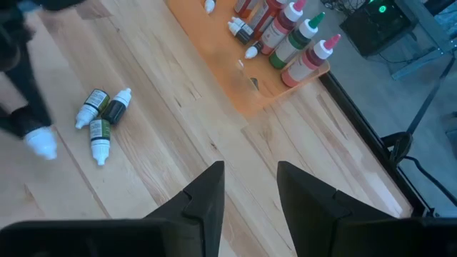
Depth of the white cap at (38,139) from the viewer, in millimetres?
roughly 185 mm
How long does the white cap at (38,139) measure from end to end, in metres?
roughly 0.026 m
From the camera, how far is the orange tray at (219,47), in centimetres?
roughly 32.1 cm
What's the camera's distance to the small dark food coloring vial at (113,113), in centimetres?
roughly 25.8 cm
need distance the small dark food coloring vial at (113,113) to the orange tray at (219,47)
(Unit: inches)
roughly 6.4 in
